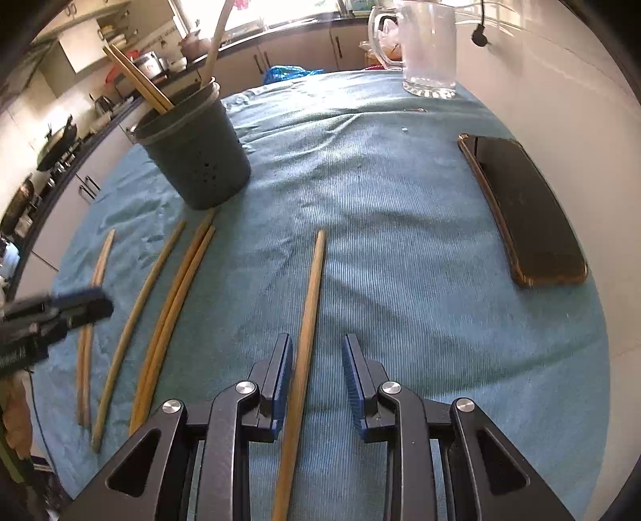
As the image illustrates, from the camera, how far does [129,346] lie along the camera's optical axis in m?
0.158

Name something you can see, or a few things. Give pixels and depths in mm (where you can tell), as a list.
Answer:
- clear glass mug [428, 48]
- dark utensil holder [200, 160]: 164 mm
- dark phone [528, 212]

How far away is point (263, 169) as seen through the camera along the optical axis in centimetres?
21.9

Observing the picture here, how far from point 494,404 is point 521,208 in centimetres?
14.4

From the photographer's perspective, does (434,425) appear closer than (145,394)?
Yes

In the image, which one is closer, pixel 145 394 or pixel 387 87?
pixel 145 394

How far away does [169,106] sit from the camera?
5.99 inches

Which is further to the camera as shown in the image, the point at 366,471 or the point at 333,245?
the point at 333,245

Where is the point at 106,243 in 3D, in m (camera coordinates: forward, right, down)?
(0.234, -0.274, -0.044)

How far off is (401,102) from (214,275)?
11.59 inches

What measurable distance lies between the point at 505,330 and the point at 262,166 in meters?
0.243

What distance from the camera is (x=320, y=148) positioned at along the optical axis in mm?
216

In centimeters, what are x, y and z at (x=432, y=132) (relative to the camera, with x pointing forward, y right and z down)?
(20.2, 12.0, -14.9)

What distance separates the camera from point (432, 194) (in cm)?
16.6

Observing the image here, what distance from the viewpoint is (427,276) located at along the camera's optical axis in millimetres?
139

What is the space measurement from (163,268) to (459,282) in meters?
0.230

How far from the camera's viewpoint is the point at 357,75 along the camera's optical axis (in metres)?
0.314

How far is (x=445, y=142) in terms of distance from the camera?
19.2cm
